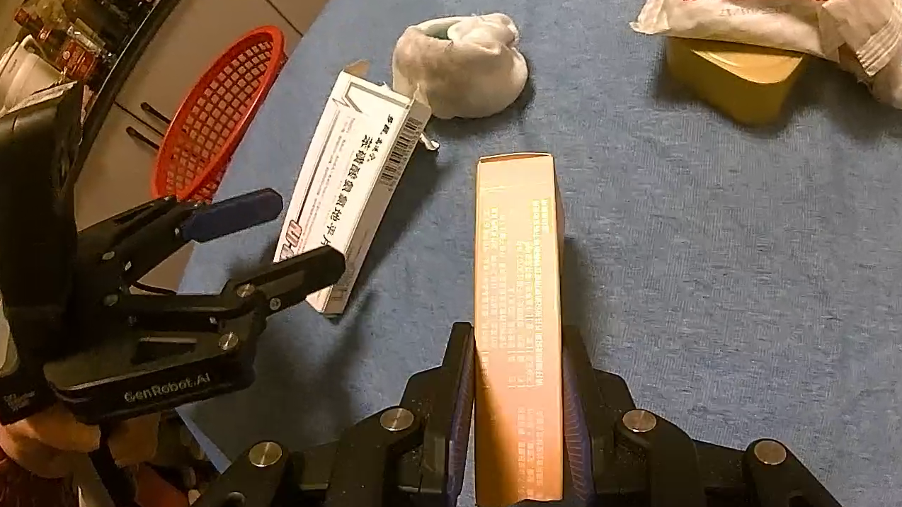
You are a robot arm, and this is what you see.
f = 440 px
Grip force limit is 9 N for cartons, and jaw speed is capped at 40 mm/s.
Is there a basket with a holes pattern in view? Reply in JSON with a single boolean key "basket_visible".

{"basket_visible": true}

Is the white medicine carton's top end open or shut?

Open, flaps sticking out

How far does the camera sit from the orange box at pixel <519, 301>? (in mm) A rough figure will do. Leave out the unit.

113

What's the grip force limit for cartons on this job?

9 N

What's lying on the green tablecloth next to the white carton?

The cloth is blue, not green; a bundled whitish cloth-like item is next to the carton

